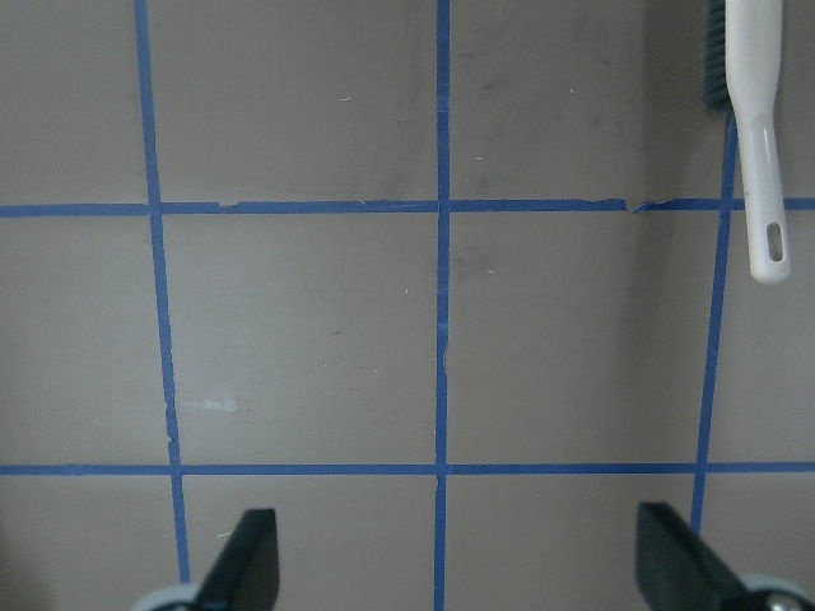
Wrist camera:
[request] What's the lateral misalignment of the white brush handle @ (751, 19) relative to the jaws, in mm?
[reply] Estimate: 229 millimeters to the right.
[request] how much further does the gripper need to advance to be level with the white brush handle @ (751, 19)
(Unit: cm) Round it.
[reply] I'd say 29 centimeters.
